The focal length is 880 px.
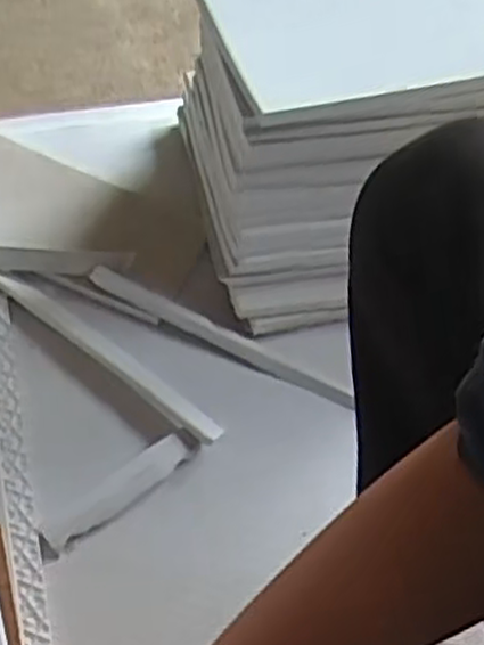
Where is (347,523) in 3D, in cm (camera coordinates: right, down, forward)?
(4.4, 8.3, 36.8)

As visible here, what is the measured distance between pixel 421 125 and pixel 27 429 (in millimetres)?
379

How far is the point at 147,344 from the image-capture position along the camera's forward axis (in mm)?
721

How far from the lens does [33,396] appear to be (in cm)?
68.6

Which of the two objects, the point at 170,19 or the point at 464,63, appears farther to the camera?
the point at 170,19

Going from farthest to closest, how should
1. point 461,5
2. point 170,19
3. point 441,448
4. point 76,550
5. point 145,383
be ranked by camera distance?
point 170,19 → point 461,5 → point 145,383 → point 76,550 → point 441,448

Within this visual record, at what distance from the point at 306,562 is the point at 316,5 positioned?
0.49m

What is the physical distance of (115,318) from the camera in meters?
0.74

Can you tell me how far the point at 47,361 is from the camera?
704 mm

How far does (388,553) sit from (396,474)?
3.2 centimetres

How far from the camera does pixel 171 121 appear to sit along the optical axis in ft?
2.86

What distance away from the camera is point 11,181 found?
79.1 cm

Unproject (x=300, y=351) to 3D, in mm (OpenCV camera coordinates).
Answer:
(49, 25, 748)

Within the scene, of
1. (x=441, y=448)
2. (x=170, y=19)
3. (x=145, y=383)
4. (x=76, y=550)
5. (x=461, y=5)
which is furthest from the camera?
(x=170, y=19)

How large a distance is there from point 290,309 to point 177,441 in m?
0.15

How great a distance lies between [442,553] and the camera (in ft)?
1.18

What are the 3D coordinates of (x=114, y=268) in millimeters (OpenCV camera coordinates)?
(-111, -47, 753)

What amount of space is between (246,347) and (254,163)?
0.16 meters

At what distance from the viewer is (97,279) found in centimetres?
74.1

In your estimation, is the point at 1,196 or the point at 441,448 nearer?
the point at 441,448

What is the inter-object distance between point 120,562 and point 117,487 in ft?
0.18

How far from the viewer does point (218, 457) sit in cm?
67.4

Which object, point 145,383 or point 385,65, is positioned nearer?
point 145,383
